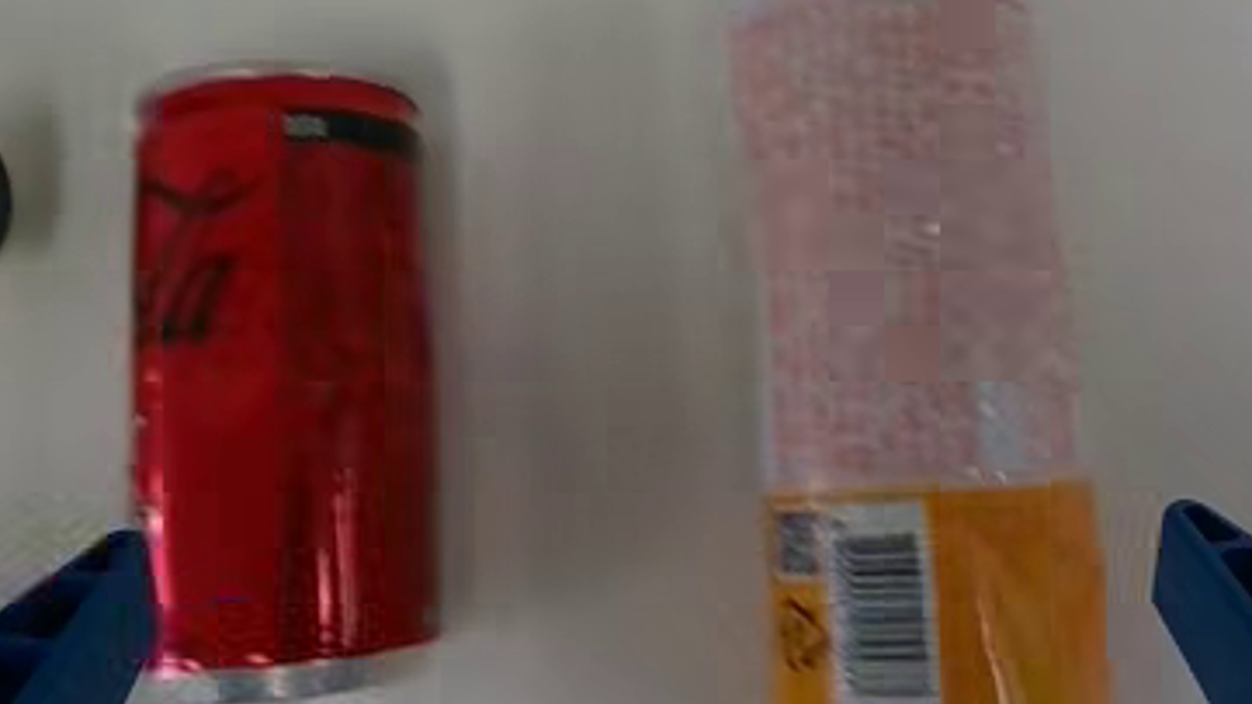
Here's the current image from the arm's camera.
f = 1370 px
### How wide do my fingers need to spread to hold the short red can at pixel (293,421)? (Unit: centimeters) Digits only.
5.0

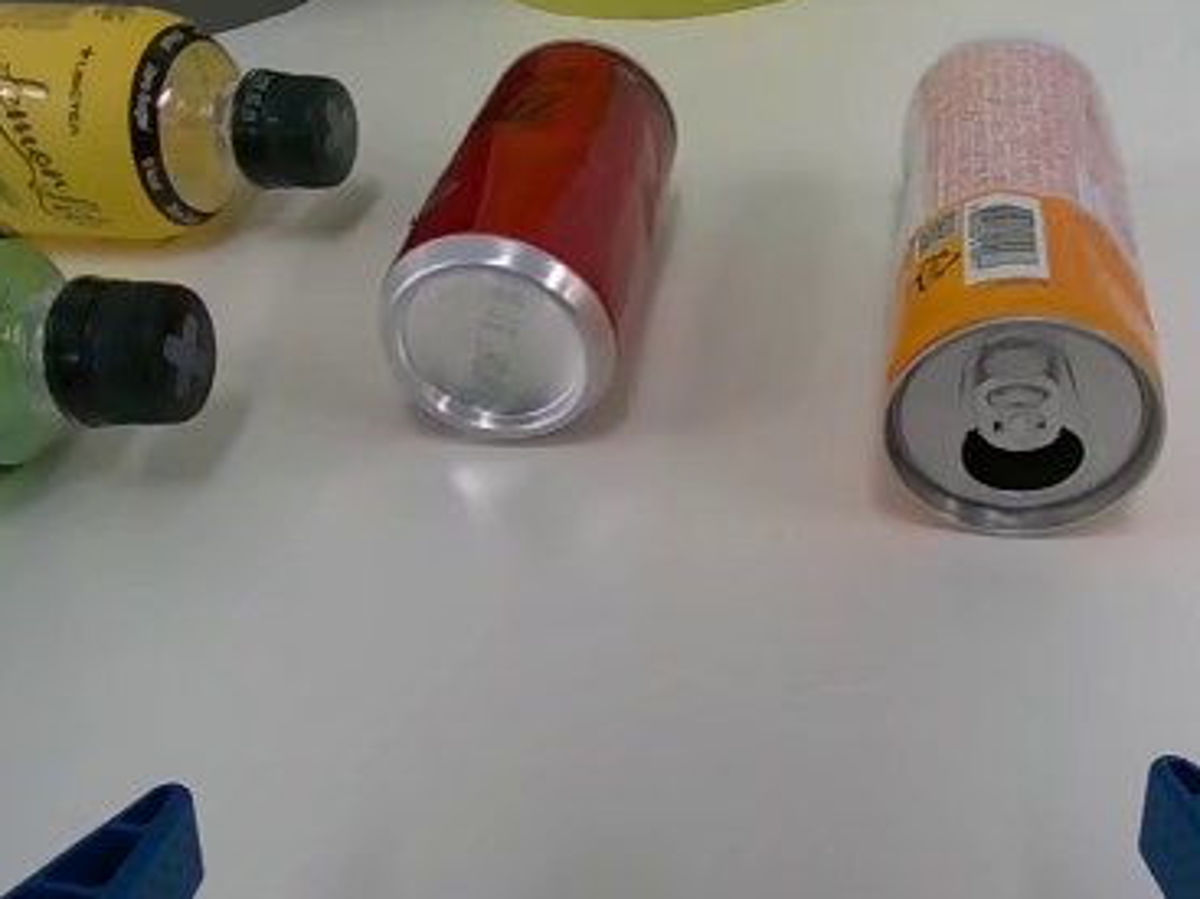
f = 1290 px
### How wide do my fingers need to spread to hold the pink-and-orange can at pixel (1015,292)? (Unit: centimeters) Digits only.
4.7

